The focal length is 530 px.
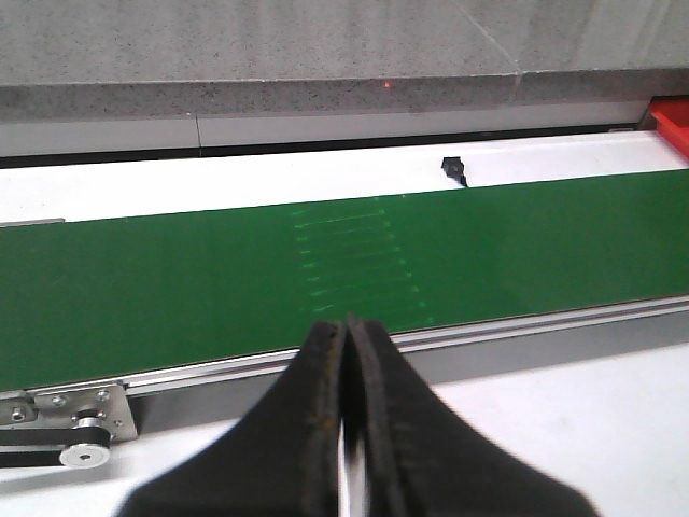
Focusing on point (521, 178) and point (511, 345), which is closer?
point (511, 345)

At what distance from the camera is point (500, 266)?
41.3 cm

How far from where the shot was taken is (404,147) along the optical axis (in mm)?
663

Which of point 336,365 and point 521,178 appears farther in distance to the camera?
point 521,178

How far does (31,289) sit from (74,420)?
9.9cm

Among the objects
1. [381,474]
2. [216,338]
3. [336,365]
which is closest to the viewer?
[381,474]

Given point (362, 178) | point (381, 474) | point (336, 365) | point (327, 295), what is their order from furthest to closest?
point (362, 178)
point (327, 295)
point (336, 365)
point (381, 474)

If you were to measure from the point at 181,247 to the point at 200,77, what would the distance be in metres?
0.229

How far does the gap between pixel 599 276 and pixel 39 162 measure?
0.568 metres

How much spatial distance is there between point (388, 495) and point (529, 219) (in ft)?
1.398

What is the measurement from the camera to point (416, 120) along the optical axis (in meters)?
0.645

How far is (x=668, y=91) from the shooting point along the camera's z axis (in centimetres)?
68.4

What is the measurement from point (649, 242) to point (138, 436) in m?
0.423

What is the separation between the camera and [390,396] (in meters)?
0.084

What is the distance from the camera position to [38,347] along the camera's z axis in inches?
13.08

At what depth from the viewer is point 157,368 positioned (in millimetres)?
328

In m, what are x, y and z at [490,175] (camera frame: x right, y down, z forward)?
(0.173, -0.071, 0.631)

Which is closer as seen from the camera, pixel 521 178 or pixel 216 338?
pixel 216 338

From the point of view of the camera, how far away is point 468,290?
15.49 inches

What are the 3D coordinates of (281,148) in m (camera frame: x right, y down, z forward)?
(-0.077, -0.104, 0.636)

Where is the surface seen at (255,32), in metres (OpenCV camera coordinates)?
(-0.110, -0.247, 0.650)

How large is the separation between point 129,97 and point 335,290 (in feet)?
1.050

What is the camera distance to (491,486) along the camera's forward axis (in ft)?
0.199
